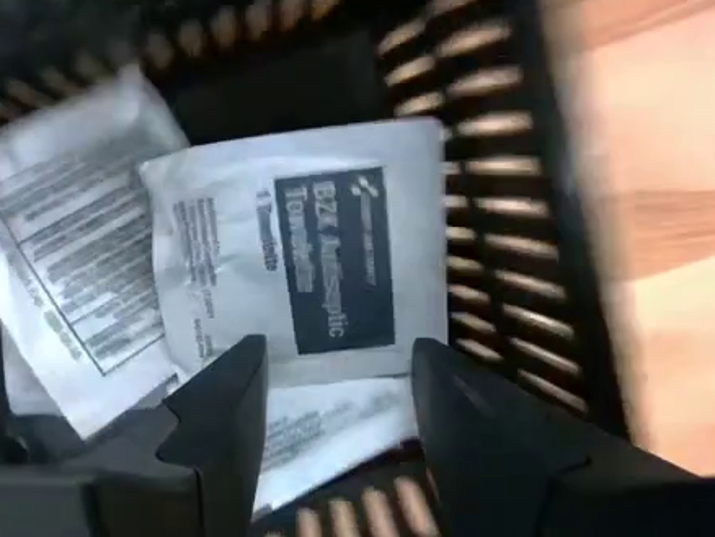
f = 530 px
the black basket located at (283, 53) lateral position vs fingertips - Left: 1.4 cm.
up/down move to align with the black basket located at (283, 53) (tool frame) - Up: 6.2 cm.
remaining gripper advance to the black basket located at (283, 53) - 3.6 cm.
